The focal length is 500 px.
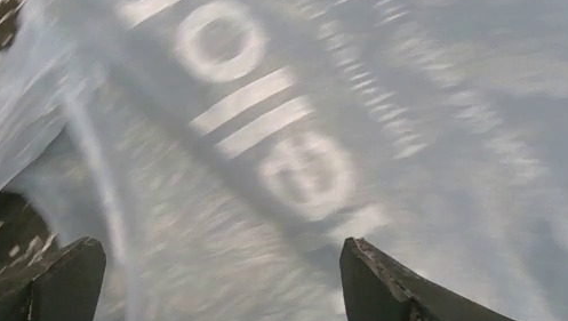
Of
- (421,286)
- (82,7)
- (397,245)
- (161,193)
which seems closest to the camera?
(421,286)

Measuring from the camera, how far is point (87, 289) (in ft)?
0.426

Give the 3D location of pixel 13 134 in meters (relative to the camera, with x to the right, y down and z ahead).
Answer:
(-0.130, -0.013, 0.228)

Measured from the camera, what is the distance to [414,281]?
107mm

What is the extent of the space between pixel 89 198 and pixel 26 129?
0.187ft

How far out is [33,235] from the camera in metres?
0.264

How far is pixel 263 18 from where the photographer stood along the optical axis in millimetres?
244

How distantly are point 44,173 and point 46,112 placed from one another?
2.16 inches

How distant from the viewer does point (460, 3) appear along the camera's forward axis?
27.1cm

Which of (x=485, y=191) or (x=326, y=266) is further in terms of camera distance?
(x=326, y=266)

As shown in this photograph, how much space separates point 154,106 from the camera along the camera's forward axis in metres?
0.244

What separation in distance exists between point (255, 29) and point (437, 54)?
0.092 meters

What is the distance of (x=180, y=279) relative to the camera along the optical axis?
0.867 ft

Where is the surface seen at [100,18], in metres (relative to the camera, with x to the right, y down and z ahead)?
(-0.091, -0.070, 0.243)

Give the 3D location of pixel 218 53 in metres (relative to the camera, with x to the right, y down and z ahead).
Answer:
(-0.031, -0.050, 0.235)

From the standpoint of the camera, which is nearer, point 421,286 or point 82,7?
point 421,286

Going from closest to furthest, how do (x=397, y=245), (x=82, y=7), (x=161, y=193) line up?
(x=397, y=245) < (x=82, y=7) < (x=161, y=193)

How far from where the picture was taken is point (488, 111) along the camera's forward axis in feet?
0.816

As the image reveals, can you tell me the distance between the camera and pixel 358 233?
222 mm

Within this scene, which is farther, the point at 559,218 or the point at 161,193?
the point at 161,193

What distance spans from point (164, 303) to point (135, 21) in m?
0.146

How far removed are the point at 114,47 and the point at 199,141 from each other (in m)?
0.063

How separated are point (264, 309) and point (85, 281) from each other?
0.150 m
